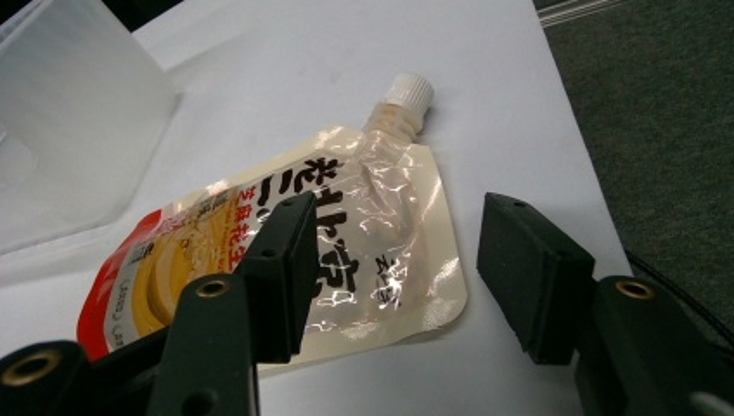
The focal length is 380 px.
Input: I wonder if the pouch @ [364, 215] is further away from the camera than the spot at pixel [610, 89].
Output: no
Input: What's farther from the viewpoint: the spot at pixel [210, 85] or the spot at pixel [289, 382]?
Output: The spot at pixel [210, 85] lies farther out.
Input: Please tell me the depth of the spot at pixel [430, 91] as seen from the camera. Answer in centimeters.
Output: Roughly 15.2 centimetres.
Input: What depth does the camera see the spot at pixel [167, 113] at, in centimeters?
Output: Looks like 27.7 centimetres.
